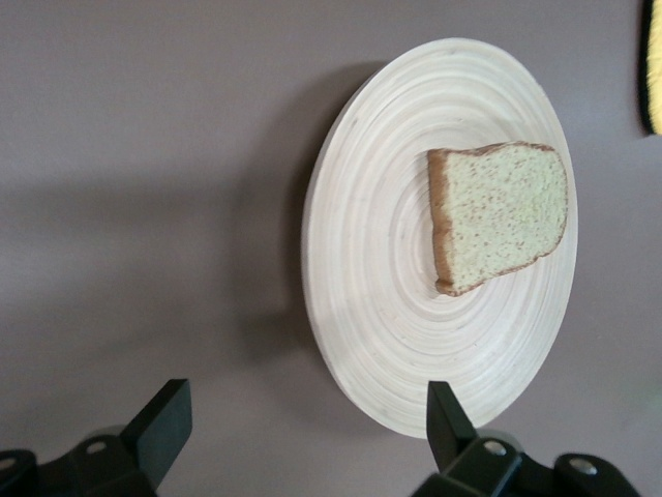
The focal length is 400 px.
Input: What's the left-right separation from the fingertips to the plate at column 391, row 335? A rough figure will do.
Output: Around 5 cm to the right.
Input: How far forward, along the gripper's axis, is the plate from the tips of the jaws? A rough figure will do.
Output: Something like 14 cm.
